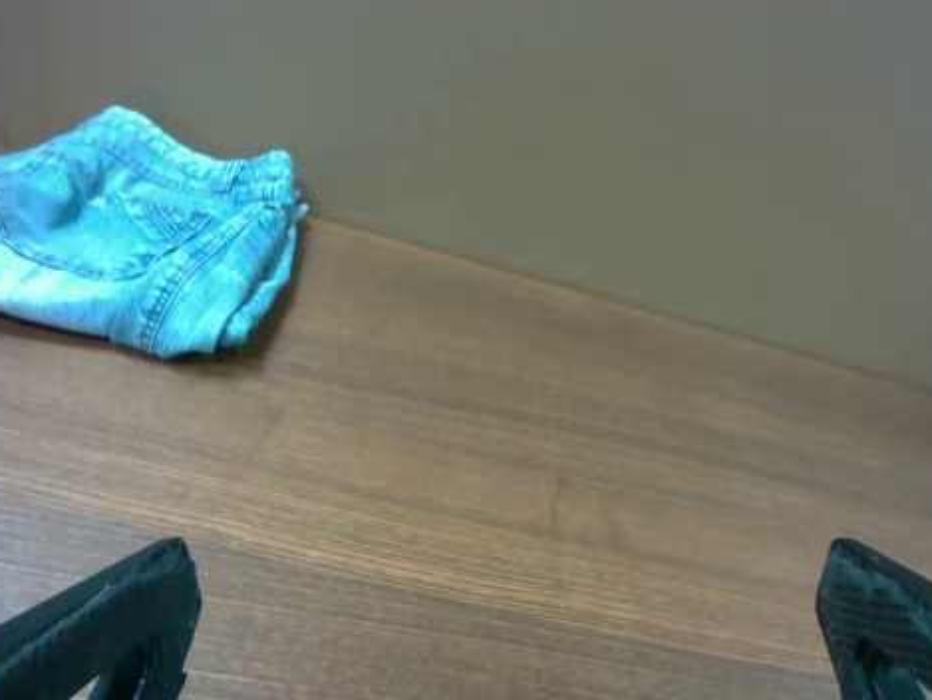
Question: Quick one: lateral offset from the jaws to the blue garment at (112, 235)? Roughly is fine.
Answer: 264 mm left

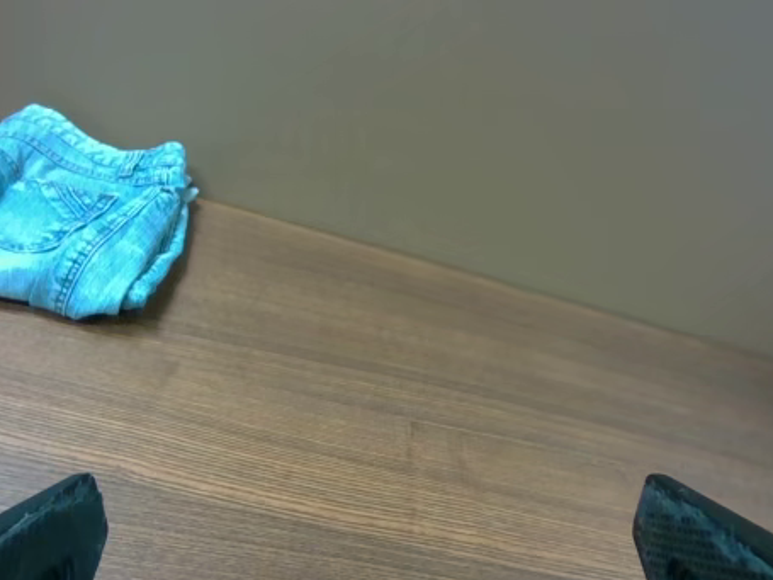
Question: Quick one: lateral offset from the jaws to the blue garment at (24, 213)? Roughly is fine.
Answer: 269 mm left

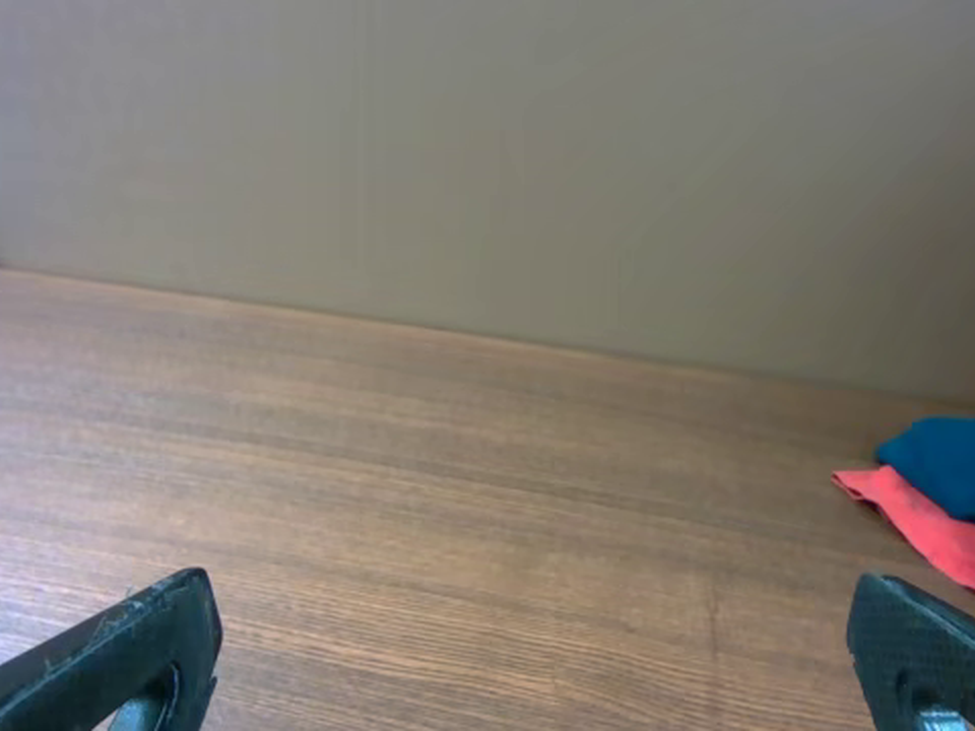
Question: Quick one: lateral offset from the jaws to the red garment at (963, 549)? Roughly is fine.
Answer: 259 mm right

